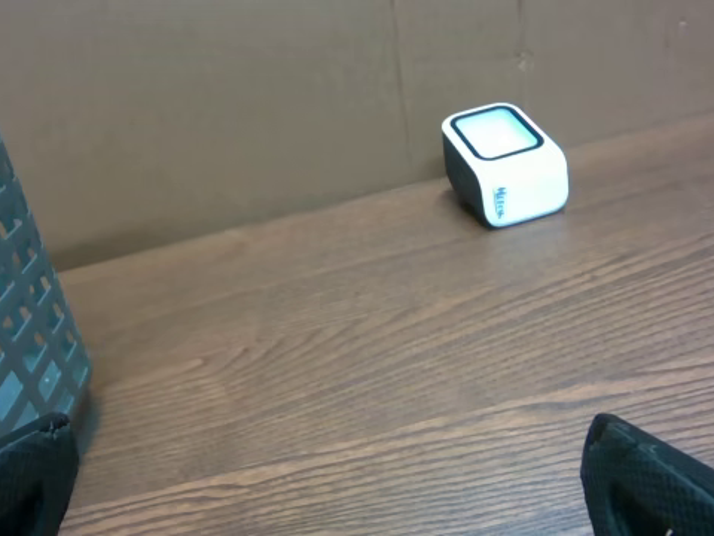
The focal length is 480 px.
[request] What's the distance from my viewpoint to the spot at pixel 2,346, in m?
[reply] 0.242 m
[request] What depth does the camera see the spot at pixel 357,401 at, in m?
[reply] 0.328 m
[request] Which has the larger distance to the camera, the spot at pixel 653,51 or the spot at pixel 274,416?
[reply] the spot at pixel 653,51
[request] Between the spot at pixel 653,51 and the spot at pixel 274,416, what's the distance, in m?
[reply] 0.623 m
[request] Which of these two is further from the camera: the spot at pixel 524,243, the spot at pixel 460,197?
[reply] the spot at pixel 460,197
[request] Can you tell how far the spot at pixel 66,24 is from the camera, in m?
[reply] 0.497 m
